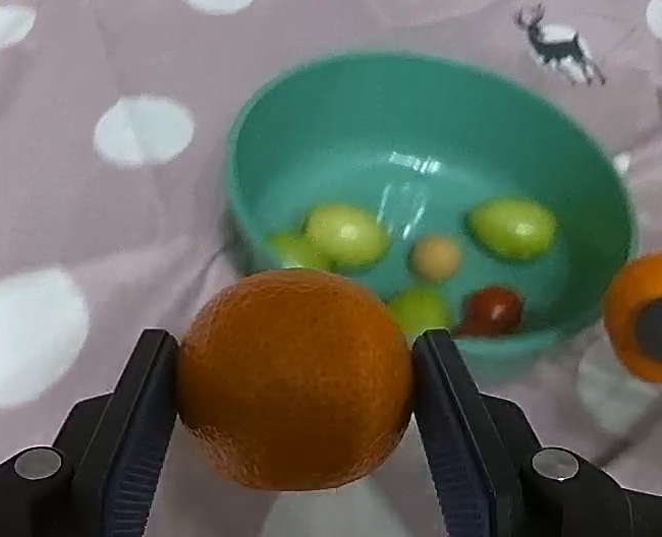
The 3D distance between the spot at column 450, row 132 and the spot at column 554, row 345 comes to 18 cm.
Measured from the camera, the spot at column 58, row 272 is 28 cm away.
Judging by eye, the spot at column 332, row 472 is 11 cm from the camera.
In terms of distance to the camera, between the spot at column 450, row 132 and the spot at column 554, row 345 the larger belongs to the spot at column 450, row 132.
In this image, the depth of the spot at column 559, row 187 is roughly 35 cm.
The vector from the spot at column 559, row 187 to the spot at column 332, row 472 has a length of 29 cm.
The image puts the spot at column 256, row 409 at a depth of 10 cm.
